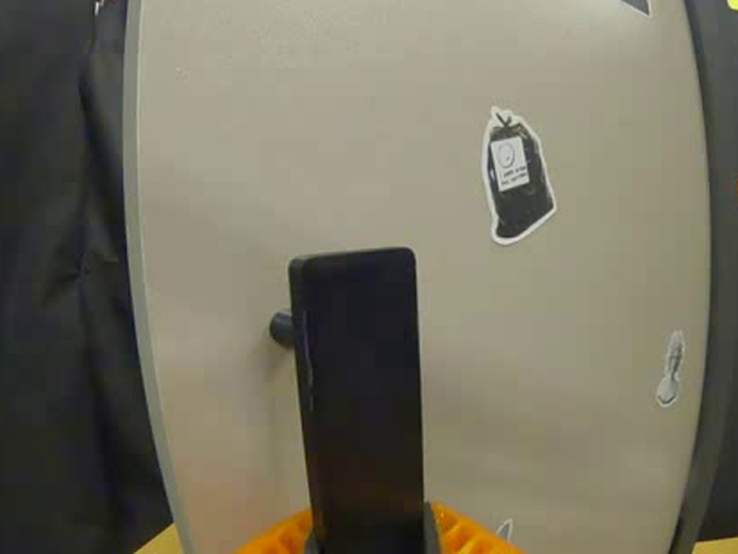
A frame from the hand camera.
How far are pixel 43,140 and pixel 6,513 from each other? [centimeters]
90.7
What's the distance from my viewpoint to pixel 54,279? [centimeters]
112.1
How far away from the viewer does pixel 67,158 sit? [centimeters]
116.8
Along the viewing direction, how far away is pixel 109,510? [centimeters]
113.7
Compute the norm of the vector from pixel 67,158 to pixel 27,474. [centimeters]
78.7
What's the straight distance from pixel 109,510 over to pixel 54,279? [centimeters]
60.2
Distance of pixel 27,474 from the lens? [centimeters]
98.8
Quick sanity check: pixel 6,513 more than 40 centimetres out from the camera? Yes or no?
yes
